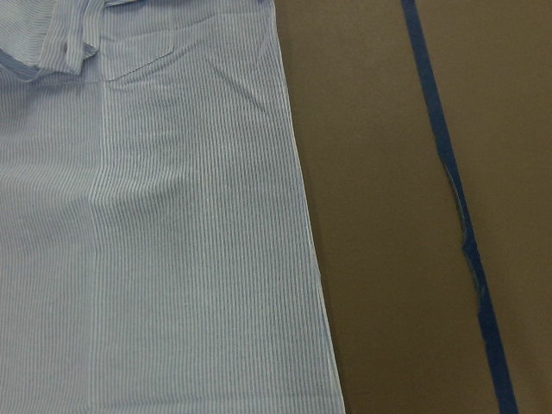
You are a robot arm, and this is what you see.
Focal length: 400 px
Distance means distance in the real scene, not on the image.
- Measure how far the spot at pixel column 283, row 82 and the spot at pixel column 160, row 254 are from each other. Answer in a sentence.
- In the real scene, the spot at pixel column 283, row 82 and the spot at pixel column 160, row 254 are separated by 15.0 cm, point to point.
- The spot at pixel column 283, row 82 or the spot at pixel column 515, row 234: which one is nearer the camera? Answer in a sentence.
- In the depth comparison of the spot at pixel column 283, row 82 and the spot at pixel column 515, row 234, the closer one is the spot at pixel column 515, row 234.
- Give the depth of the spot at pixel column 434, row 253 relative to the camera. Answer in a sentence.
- As far as I can tell, the spot at pixel column 434, row 253 is 25.0 cm from the camera.
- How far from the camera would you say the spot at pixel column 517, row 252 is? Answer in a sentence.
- From the lens, the spot at pixel column 517, row 252 is about 24.3 cm away.
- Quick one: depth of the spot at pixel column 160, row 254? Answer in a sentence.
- The distance between the lens and the spot at pixel column 160, row 254 is 27.2 cm.
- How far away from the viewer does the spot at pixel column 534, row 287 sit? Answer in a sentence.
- The camera sees the spot at pixel column 534, row 287 at a depth of 23.7 cm.
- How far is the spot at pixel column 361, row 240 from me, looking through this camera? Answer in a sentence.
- Looking through the camera, the spot at pixel column 361, row 240 is about 25.8 cm away.
